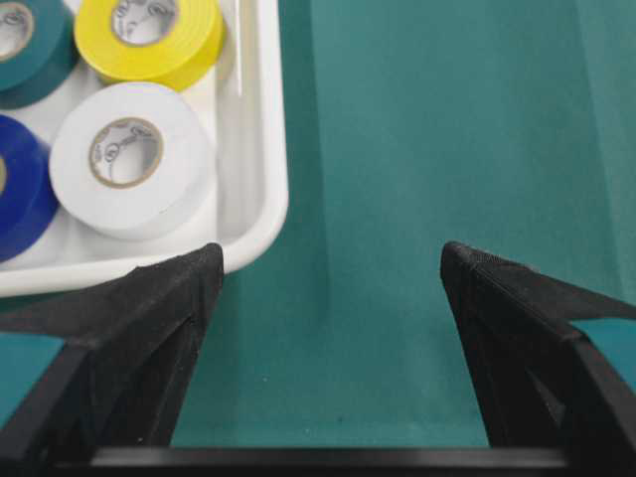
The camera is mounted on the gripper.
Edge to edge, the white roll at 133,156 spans 7.3 cm.
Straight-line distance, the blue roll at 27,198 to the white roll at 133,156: 5.3 cm.
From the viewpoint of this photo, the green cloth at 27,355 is 9.3 cm away.
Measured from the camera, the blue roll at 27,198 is 29.7 cm away.
